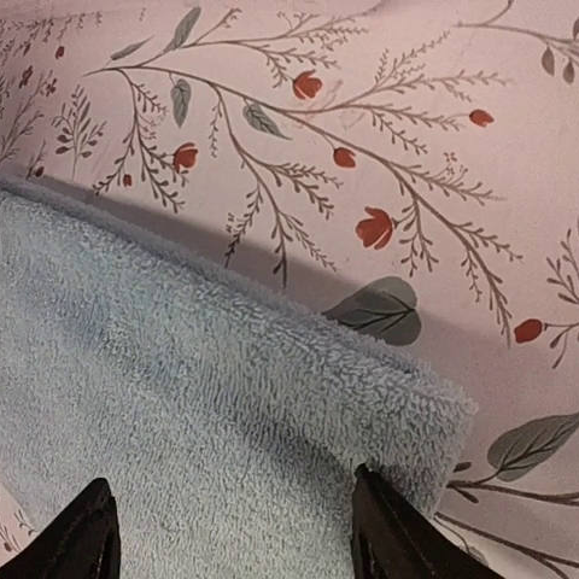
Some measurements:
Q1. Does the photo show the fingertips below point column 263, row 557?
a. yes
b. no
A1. b.

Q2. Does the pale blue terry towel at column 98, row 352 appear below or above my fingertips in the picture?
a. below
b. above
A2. b.

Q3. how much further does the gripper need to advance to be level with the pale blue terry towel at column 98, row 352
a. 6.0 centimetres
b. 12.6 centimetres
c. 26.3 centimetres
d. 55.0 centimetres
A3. a.

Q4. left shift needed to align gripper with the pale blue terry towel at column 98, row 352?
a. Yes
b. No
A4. a.

